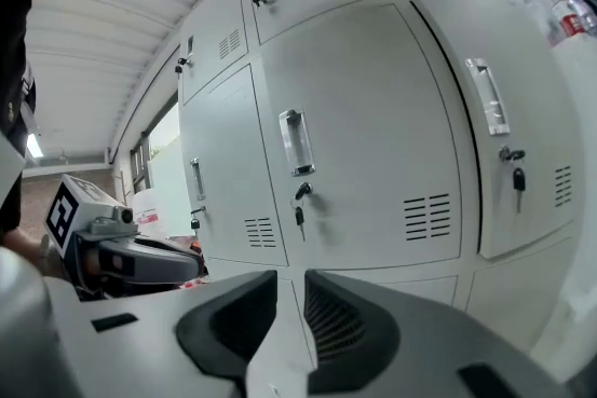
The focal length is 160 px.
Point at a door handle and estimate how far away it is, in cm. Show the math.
Position in the image: (290, 142)
Edges: (289, 110), (304, 175)
Apparent size = √((304 − 289)² + (175 − 110)²) = 67 px
Real size ≈ 11.3 cm
Distance = focal length × real size ÷ apparent size = 160 × 11.3 ÷ 67 = 27.0 cm
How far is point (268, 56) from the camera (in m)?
0.267
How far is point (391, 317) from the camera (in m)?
0.054
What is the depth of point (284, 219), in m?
0.293
